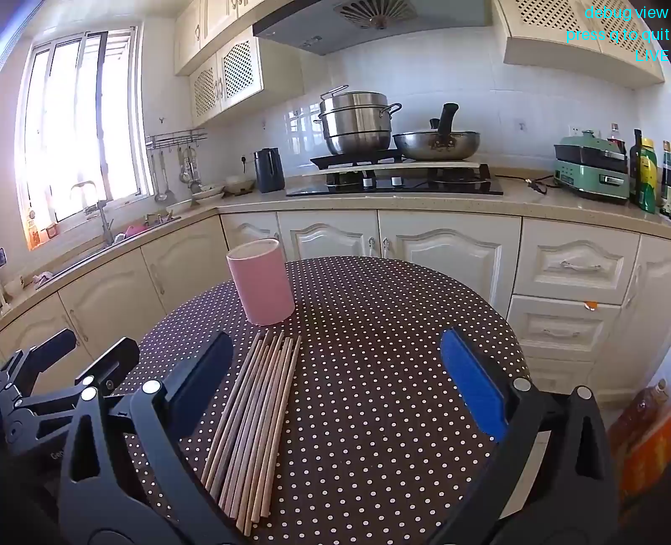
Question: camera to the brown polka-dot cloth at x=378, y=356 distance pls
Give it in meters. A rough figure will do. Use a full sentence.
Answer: The brown polka-dot cloth at x=378, y=356 lies at roughly 0.28 metres from the camera.

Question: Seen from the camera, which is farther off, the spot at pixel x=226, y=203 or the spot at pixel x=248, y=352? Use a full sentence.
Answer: Seen from the camera, of the spot at pixel x=226, y=203 and the spot at pixel x=248, y=352 the further one is the spot at pixel x=226, y=203.

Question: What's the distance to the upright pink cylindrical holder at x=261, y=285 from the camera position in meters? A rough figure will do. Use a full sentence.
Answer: The camera sees the upright pink cylindrical holder at x=261, y=285 at a depth of 0.34 metres.

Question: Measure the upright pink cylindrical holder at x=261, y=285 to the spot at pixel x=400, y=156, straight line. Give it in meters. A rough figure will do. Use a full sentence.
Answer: The vector from the upright pink cylindrical holder at x=261, y=285 to the spot at pixel x=400, y=156 has a length of 0.81 metres.

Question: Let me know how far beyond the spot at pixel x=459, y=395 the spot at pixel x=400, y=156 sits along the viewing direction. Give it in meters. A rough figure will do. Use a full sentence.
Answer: Along the depth axis, the spot at pixel x=400, y=156 lies beyond the spot at pixel x=459, y=395 by 0.73 metres.

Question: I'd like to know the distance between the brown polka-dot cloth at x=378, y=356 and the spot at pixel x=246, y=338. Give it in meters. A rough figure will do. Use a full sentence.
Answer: A straight line from the brown polka-dot cloth at x=378, y=356 to the spot at pixel x=246, y=338 would be 0.18 metres long.

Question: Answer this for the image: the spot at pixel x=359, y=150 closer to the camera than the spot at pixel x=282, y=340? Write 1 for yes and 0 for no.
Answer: 0

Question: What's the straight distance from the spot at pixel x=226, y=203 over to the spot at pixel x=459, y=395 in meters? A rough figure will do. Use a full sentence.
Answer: Measured point to point, the spot at pixel x=226, y=203 and the spot at pixel x=459, y=395 are 1.24 metres apart.

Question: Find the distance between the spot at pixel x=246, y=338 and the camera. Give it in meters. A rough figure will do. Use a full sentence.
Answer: In camera coordinates, the spot at pixel x=246, y=338 has a depth of 0.34 metres.

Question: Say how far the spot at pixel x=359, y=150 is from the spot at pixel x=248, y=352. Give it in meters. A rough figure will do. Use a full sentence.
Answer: The Euclidean distance from the spot at pixel x=359, y=150 to the spot at pixel x=248, y=352 measures 0.81 metres.

